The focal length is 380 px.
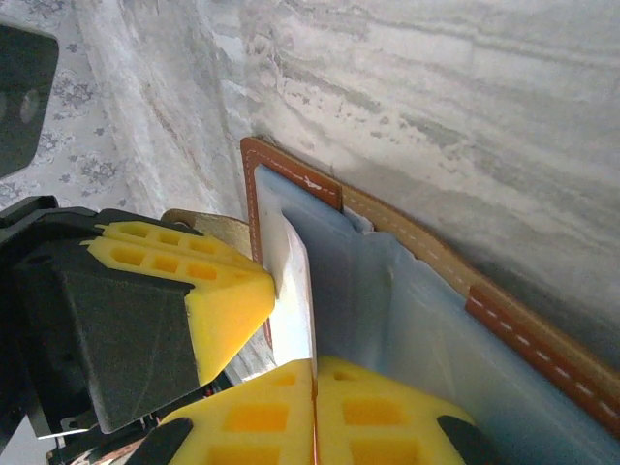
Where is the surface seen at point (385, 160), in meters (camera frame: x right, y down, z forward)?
(0.016, -0.016, 0.083)

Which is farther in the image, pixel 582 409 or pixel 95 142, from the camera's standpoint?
pixel 95 142

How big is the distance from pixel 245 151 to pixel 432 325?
9.2 cm

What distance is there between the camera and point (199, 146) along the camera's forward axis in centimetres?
19.8

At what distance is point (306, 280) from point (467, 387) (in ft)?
0.162

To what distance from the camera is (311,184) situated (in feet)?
0.352

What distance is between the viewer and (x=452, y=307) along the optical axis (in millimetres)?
71

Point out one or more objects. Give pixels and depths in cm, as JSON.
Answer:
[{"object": "white credit card", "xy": [295, 281], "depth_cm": 11.7}]

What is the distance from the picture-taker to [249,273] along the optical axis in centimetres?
13.5

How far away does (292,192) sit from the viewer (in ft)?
0.374

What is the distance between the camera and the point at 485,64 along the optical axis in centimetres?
5.7

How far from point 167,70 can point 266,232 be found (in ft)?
0.419

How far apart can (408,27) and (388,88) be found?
12 millimetres

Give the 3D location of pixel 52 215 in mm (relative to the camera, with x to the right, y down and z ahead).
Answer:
(-90, -6, 130)

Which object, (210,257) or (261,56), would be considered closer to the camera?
(261,56)

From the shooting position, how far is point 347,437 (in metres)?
0.058

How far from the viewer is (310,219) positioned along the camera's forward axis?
10.7 centimetres

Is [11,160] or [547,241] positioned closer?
[547,241]
